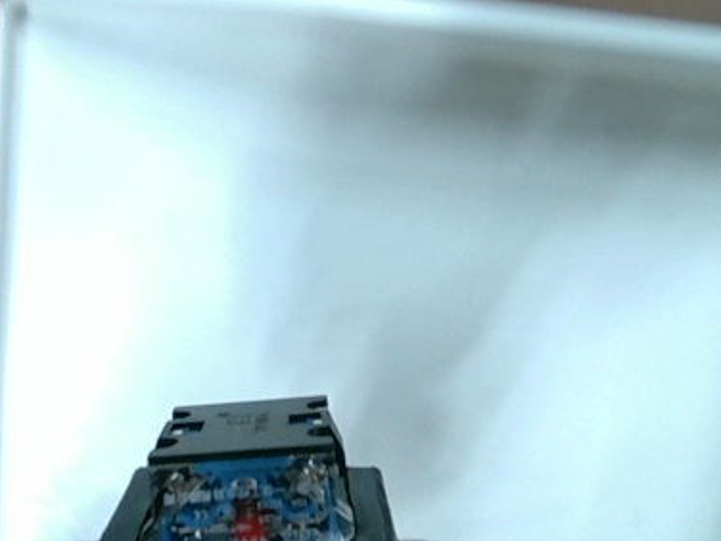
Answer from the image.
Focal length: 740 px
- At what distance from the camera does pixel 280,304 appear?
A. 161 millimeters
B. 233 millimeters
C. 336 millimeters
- B.
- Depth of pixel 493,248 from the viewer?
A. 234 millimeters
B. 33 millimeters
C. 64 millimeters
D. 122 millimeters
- A.
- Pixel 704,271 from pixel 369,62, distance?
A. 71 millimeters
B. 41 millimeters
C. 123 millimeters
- C.
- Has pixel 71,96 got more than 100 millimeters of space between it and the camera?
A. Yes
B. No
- A.
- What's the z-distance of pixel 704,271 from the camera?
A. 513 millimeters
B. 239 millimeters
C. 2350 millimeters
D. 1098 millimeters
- B.
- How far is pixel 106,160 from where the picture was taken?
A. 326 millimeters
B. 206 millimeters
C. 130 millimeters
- B.
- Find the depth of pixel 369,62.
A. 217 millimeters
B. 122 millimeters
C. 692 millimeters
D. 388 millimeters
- A.
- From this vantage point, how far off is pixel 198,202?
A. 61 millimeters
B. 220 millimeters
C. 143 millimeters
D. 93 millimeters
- B.
